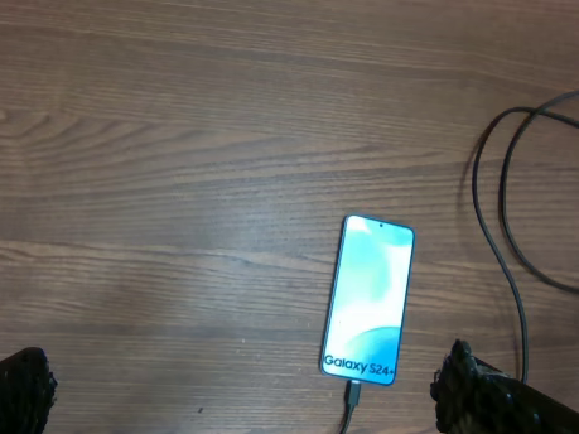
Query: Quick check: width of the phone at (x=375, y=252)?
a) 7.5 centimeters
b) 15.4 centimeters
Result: a) 7.5 centimeters
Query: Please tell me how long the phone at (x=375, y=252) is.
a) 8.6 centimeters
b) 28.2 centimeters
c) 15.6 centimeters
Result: c) 15.6 centimeters
